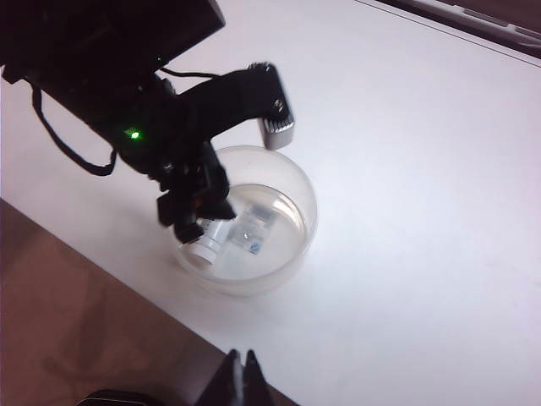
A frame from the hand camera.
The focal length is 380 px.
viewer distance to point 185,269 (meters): 0.438
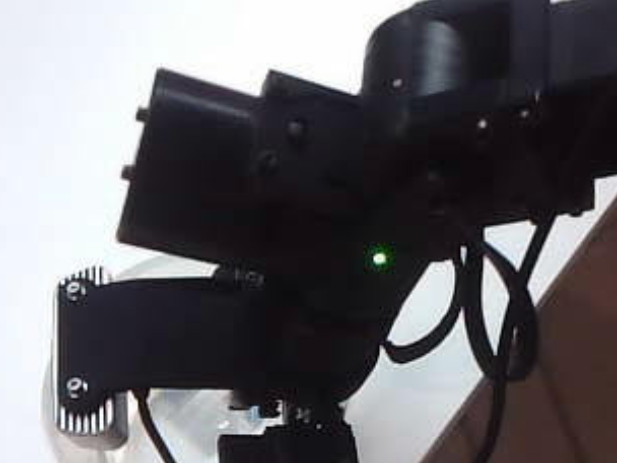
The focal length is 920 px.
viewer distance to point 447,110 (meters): 0.259
